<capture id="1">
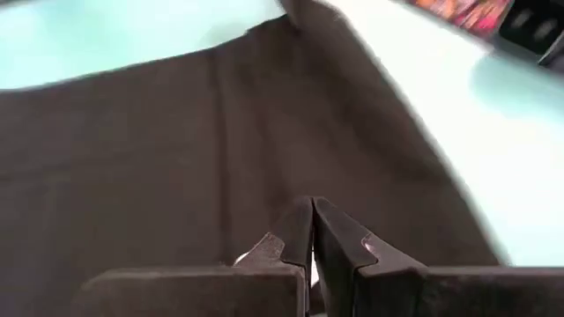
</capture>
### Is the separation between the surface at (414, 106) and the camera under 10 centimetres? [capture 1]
No.

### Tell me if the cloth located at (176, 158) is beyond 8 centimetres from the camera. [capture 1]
Yes.

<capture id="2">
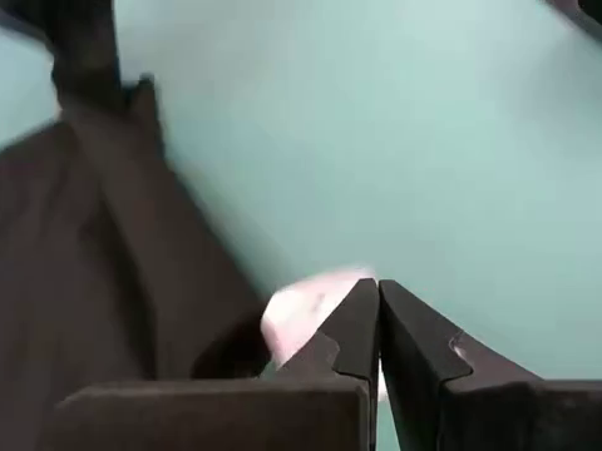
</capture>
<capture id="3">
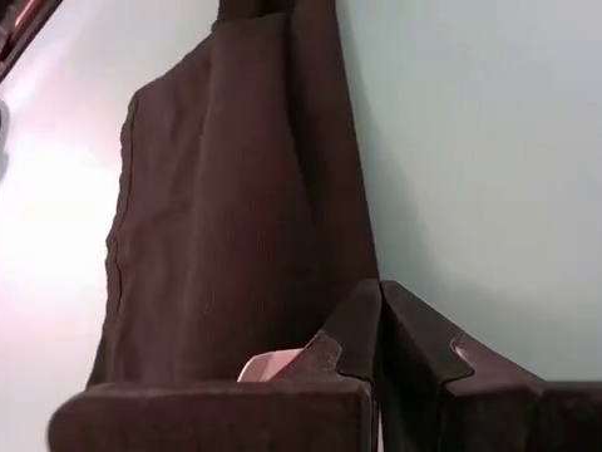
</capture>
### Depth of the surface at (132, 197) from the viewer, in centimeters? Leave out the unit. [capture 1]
17.5

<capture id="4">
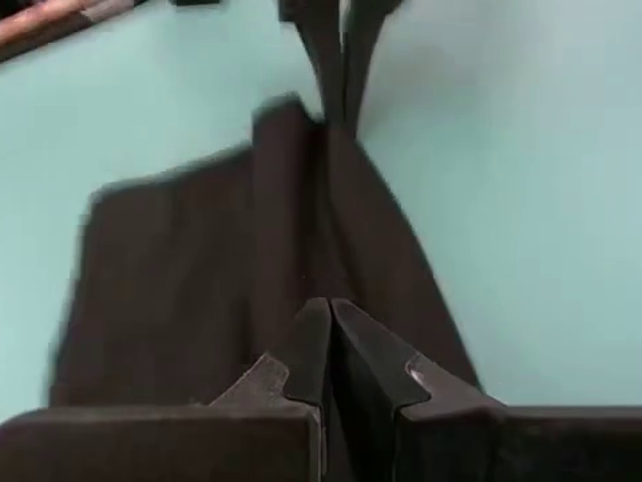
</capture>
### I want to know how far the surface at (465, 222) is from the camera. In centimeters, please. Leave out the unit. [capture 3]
12.5

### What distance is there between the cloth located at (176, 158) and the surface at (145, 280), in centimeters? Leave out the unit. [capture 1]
16.5

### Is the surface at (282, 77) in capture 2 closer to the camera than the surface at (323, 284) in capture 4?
No.

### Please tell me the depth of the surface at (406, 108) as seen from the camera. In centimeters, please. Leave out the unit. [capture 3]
15.2

